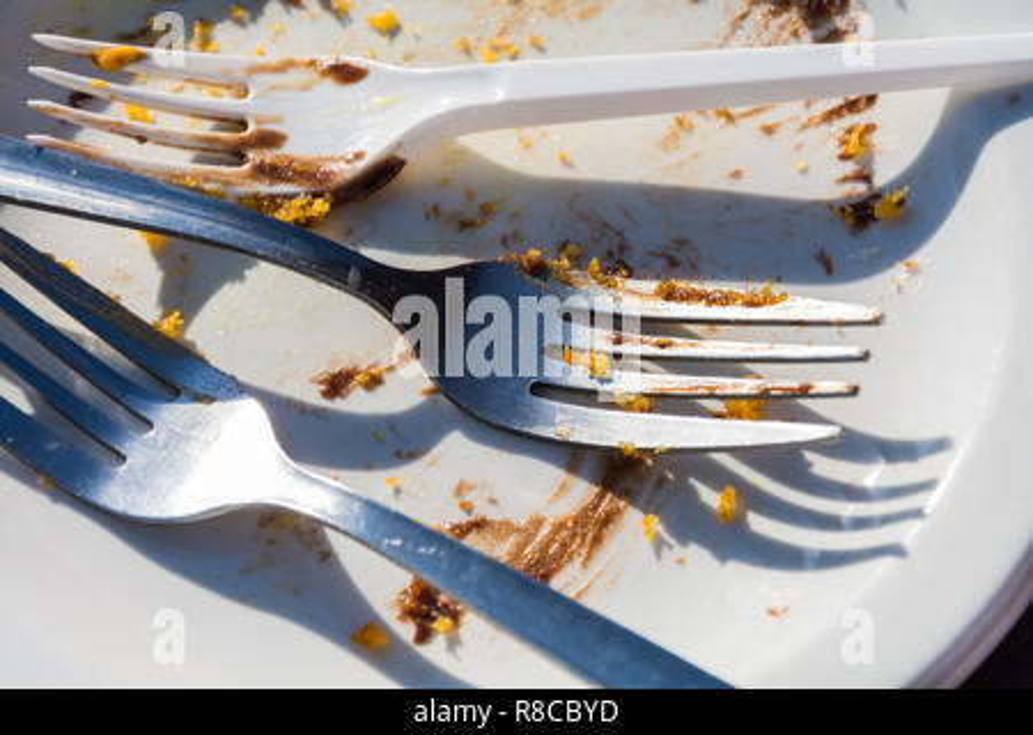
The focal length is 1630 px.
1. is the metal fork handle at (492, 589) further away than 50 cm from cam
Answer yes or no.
no
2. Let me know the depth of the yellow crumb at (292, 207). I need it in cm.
27.1 cm
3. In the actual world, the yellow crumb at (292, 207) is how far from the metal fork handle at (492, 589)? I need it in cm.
7.7 cm
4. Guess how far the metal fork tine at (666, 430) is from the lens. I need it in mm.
251 mm
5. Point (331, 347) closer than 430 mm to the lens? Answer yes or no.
yes
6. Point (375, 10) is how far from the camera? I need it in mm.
284 mm
